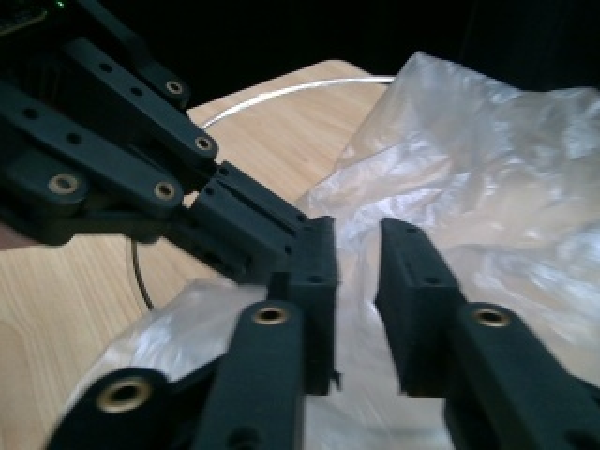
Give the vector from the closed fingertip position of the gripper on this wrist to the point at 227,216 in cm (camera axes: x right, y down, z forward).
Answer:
(-3.6, -1.1, 0.7)

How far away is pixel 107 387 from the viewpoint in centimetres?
5.6

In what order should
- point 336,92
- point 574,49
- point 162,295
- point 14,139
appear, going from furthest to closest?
point 574,49, point 336,92, point 162,295, point 14,139

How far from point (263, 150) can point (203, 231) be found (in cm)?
32.1

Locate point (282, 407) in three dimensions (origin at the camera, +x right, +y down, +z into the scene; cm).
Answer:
(-0.2, 2.1, 4.7)

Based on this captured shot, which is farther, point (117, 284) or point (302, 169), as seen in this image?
point (302, 169)

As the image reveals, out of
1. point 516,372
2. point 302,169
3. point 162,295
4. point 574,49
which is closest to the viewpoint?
point 516,372

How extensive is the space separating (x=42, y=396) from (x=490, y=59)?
1474mm

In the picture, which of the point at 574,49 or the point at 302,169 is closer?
the point at 302,169

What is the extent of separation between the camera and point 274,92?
20.42 inches

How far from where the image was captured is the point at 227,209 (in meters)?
0.119

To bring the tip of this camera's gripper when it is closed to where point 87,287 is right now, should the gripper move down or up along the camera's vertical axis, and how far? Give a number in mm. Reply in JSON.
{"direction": "down", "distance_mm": 40}

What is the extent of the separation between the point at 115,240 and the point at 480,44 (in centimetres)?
134.6

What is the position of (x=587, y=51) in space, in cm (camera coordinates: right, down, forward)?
(101.4, -61.2, 137.2)

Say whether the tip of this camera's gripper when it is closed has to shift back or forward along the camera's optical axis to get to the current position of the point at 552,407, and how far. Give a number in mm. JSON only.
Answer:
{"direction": "back", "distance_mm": 66}

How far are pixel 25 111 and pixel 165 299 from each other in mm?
226

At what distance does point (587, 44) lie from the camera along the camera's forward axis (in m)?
1.338

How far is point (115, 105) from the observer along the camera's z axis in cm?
12.3

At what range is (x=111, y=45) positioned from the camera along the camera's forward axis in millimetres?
128

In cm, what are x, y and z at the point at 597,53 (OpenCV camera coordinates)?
(108.8, -62.9, 142.4)

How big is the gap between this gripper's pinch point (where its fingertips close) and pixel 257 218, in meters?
0.029

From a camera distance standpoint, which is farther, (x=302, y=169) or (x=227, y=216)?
(x=302, y=169)

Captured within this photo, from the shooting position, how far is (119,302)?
30.7 centimetres

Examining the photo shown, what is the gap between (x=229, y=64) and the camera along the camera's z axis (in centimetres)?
114.7

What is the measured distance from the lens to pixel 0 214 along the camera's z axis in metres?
0.096

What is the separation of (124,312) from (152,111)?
217 millimetres

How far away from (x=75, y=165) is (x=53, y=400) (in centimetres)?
22.4
